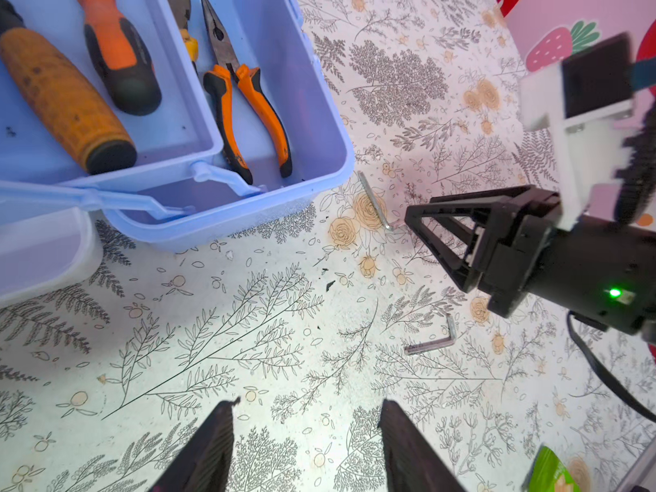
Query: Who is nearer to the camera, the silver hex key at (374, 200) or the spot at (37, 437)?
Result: spot at (37, 437)
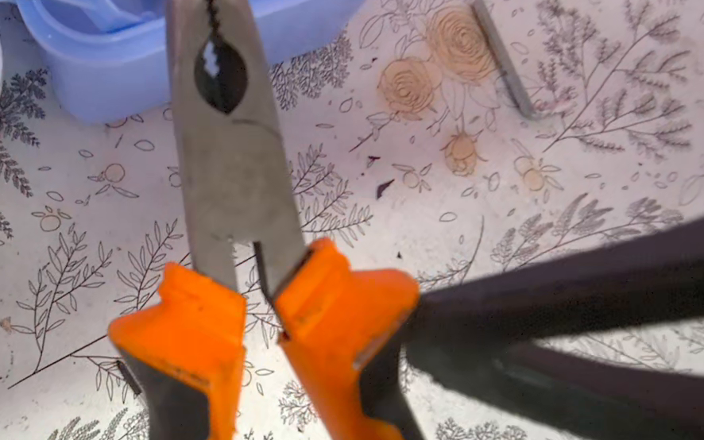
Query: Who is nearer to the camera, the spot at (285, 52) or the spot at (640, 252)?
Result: spot at (640, 252)
